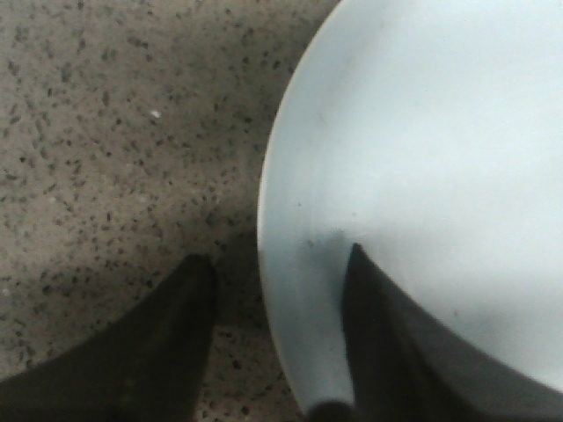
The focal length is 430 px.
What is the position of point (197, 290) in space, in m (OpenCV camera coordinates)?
(-0.020, 0.024, 0.104)

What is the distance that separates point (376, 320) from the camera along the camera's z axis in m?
0.097

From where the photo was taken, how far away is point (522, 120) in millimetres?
130

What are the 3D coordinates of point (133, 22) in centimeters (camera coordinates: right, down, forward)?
(-4.4, -5.0, 12.9)

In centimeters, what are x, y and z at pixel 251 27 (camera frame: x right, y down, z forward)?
(-0.9, -4.9, 13.0)

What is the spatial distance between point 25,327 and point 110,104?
0.068 meters

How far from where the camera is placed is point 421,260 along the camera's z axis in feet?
0.416

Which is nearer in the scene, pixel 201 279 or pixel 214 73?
pixel 201 279

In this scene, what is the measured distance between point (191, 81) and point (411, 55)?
0.217 ft

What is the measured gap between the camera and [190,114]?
12.8 cm

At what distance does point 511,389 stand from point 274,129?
8.0 cm

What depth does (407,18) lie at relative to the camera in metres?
0.129

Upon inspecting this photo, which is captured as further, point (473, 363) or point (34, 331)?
point (34, 331)

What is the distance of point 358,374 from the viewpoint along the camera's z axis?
0.349ft

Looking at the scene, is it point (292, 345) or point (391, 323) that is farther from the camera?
point (292, 345)

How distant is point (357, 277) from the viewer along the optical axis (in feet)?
0.370

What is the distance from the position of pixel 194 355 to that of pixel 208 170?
52mm

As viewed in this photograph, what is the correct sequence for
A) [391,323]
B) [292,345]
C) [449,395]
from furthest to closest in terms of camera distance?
[292,345], [391,323], [449,395]

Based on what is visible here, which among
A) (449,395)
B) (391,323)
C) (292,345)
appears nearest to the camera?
(449,395)

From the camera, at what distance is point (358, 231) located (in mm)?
126

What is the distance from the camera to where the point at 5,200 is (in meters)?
0.125

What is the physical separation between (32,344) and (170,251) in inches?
1.82

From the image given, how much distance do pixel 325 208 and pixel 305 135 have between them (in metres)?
0.022
